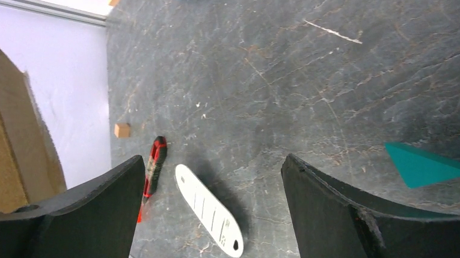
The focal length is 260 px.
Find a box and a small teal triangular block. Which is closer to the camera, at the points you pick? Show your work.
Box: at (12, 177), depth ≈ 13.7 cm
Small teal triangular block: at (425, 169), depth ≈ 17.0 cm
Comparison: 13.7 < 17.0
Closer to the camera: box
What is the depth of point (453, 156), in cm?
17.9
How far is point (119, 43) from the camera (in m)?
0.72
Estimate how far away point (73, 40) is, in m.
0.83
